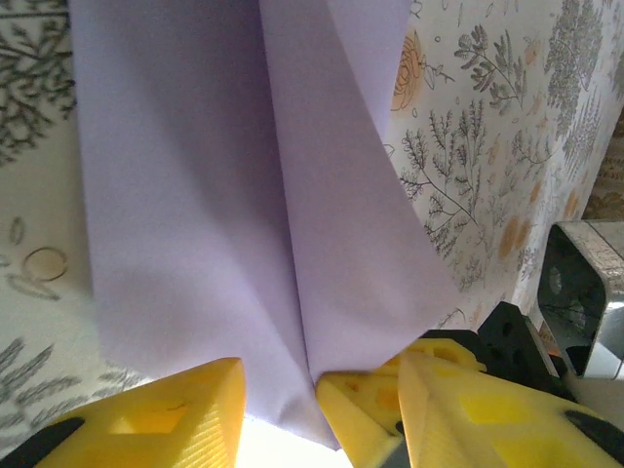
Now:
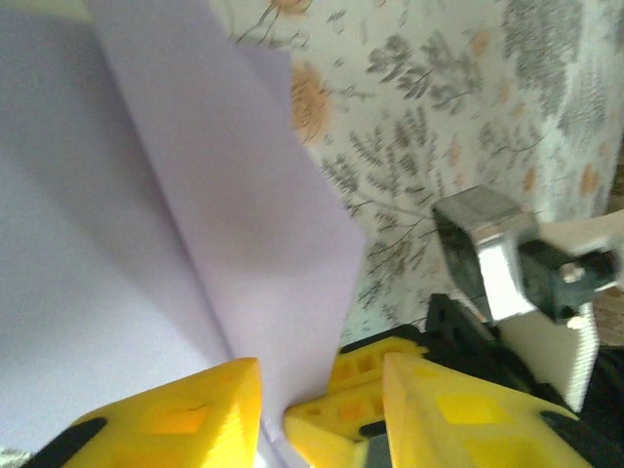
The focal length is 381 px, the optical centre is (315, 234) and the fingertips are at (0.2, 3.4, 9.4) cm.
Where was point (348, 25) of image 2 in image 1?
[451, 4]
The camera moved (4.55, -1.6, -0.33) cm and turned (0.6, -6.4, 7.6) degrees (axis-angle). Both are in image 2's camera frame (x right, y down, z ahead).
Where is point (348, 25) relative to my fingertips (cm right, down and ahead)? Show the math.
Match in image 1: (451, 4)
Lens distortion: small
Without the rotation = (451, 4) rotated by (-0.6, 6.4, -7.6) degrees = (467, -20)
Parallax in x = 467 − 348 = 119 px
Pixels from centre = 467 − 315 = 152 px
Depth = (focal length × move right − pixels from centre × move ahead) ÷ parallax = (381 × 4.55 − 152 × (-0.33)) ÷ 119 = (1733.55 − (-50.16)) ÷ 119 = 1783.71 ÷ 119 = 15.0 cm
Right of the camera = (x − centre x) × depth ÷ focal length = (348 − 315) × 15.0 ÷ 381 = 1.3 cm
Down from the camera = (y − centre y) × depth ÷ focal length = (25 − 234) × 15.0 ÷ 381 = -8.2 cm
From the fingertips = (right, down, depth) − fingertips = (1.3, -8.2, 15.0) − (0.2, 3.4, 9.4) = (1.1, -11.6, 5.6) cm
If I closed now, would that point be between the fingertips? no
